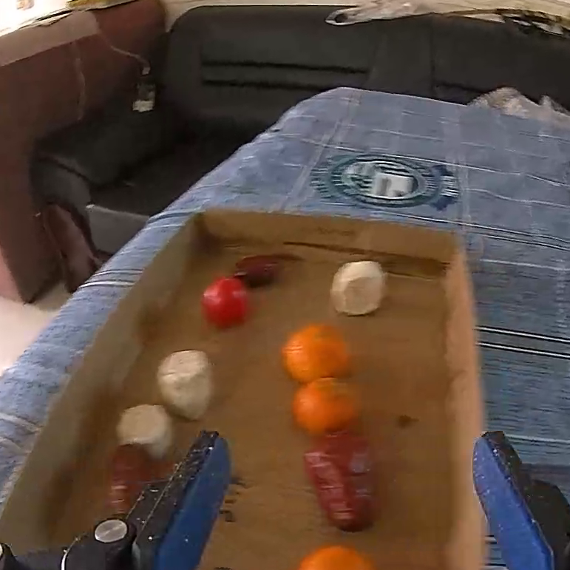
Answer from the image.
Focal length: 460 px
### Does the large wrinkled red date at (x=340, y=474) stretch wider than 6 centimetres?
No

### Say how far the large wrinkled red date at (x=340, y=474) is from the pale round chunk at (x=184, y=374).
9.5 centimetres

